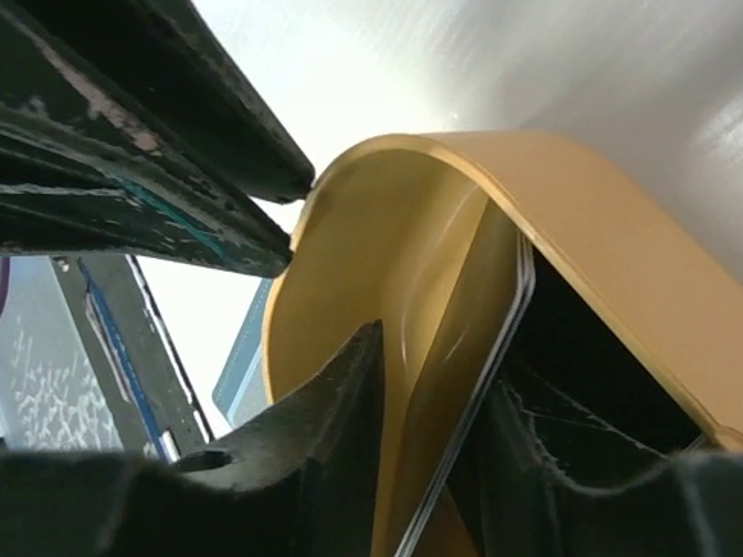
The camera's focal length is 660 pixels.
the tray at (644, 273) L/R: right
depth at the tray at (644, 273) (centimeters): 10.5
